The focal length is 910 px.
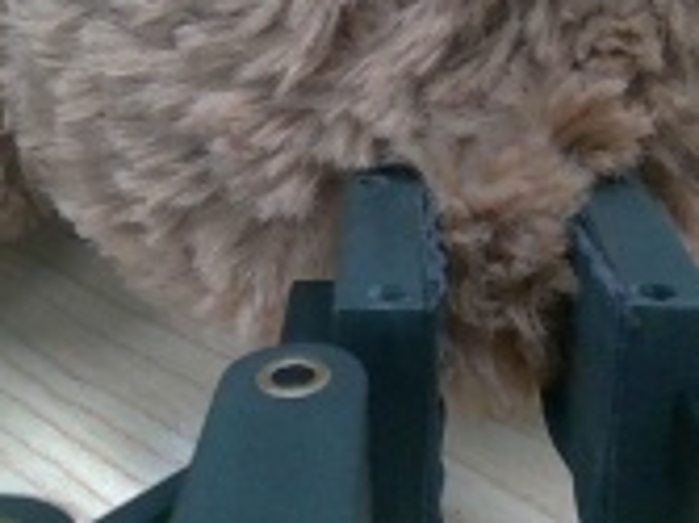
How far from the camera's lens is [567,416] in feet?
0.296

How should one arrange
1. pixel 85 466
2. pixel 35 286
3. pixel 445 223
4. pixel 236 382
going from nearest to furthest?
pixel 236 382
pixel 445 223
pixel 85 466
pixel 35 286

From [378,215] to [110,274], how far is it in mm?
122

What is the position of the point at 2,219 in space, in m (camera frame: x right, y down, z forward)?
(-0.065, -0.008, 0.176)

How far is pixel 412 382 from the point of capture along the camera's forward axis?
2.95 inches

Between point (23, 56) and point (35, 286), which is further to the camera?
point (35, 286)

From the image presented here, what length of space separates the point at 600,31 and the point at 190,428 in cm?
10.7

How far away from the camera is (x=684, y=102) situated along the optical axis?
0.092m

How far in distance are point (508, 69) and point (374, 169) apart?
0.017 m

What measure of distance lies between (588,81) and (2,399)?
13.6 centimetres

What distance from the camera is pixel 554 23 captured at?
0.089m

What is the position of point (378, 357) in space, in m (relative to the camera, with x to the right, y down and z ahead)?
(0.003, 0.008, 0.075)

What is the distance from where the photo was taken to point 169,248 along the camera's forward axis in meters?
0.108

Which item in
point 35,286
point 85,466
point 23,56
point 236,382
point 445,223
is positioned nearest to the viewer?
point 236,382

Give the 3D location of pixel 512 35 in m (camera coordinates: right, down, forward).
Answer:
(0.017, -0.023, 0.090)

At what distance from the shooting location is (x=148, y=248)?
0.359ft

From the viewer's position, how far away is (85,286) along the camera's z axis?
19.5 cm

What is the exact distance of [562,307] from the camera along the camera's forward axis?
0.090 meters

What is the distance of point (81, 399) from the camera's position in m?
0.176

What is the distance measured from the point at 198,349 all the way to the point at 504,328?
0.096 m

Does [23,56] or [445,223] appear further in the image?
[23,56]

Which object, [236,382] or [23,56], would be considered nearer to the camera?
[236,382]
